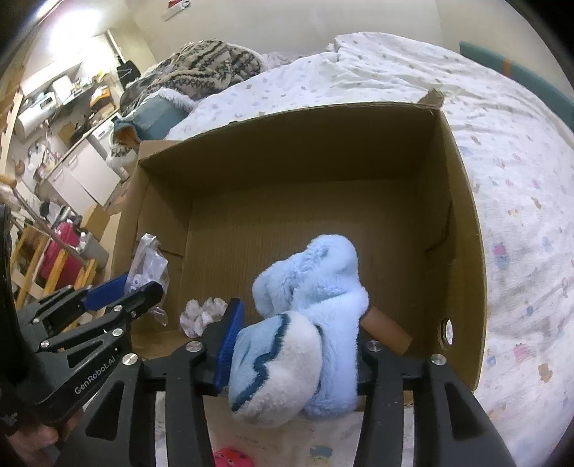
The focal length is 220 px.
i need the depth for the surface at (135, 95)
Reply in plain English.

The surface at (135, 95) has a depth from the camera of 61.2 centimeters.

distance from camera to the surface at (115, 248)? Reply in plain English.

From the viewpoint of this photo, the surface at (115, 248) is 16.6 centimeters away.

Is the surface at (367, 114) nearer than 28 centimeters to the camera or not? (yes/no)

yes

If I'm looking through this camera, how far away is the surface at (330, 381)? Reply in plain English.

The surface at (330, 381) appears at a camera distance of 6.9 centimeters.

